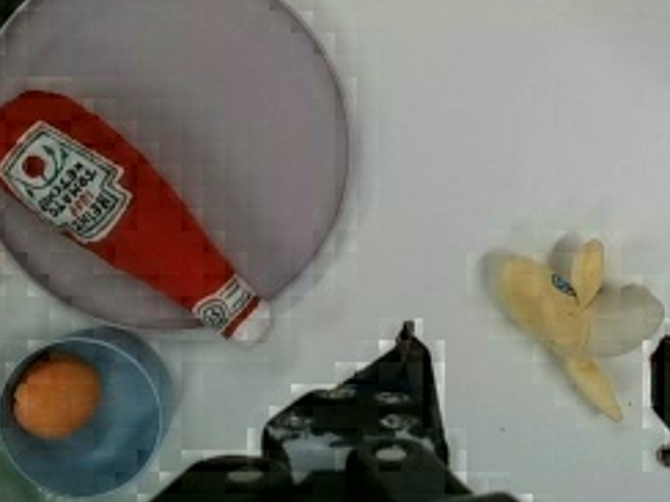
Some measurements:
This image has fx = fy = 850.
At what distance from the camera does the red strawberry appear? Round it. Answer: Can't see any red strawberry.
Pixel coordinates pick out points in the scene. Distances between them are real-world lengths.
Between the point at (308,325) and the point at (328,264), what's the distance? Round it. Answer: 4 centimeters.
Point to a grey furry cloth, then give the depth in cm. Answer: No grey furry cloth visible.
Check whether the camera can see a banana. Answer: Yes.
